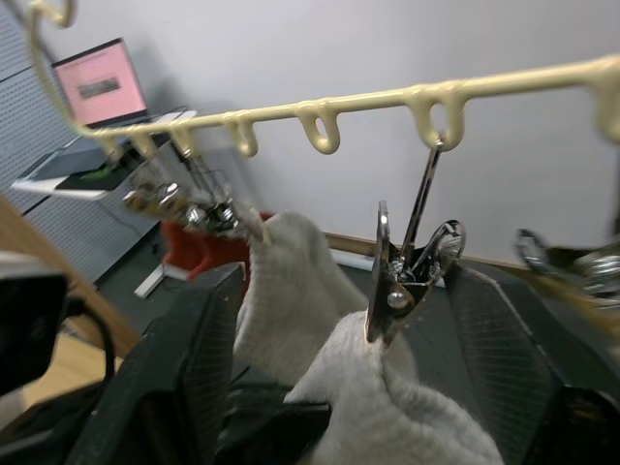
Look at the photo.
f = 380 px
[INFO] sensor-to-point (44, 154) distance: 136.1 cm
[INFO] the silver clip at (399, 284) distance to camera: 10.1 cm
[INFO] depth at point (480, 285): 8.4 cm
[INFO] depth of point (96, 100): 114.7 cm
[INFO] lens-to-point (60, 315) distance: 14.9 cm
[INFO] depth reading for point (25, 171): 127.4 cm
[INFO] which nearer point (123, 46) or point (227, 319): point (227, 319)
